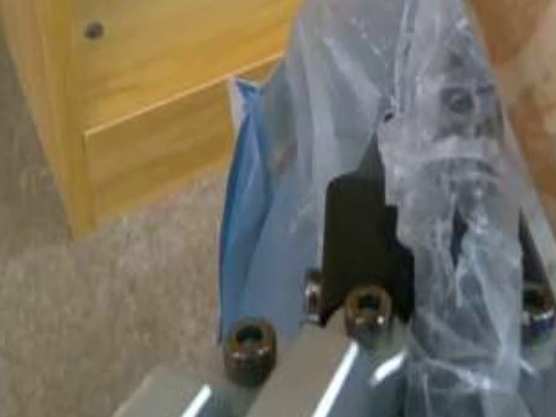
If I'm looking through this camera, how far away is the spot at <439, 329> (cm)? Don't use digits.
Ten centimetres
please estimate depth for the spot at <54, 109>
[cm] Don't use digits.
Forty-one centimetres
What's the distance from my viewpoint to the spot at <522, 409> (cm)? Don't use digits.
Ten centimetres
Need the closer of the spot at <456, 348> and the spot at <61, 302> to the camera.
The spot at <456, 348>
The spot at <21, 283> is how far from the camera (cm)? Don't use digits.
Forty-seven centimetres
